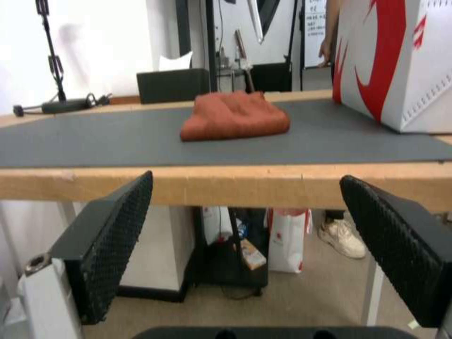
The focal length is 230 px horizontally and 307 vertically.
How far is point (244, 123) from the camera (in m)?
0.289
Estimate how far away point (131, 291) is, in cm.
116.3
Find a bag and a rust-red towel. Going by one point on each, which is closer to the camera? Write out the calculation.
Bag: pixel (289, 225), depth ≈ 116.1 cm
Rust-red towel: pixel (237, 114), depth ≈ 32.0 cm
Depths: 32.0 < 116.1
Answer: rust-red towel
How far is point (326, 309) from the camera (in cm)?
103.6
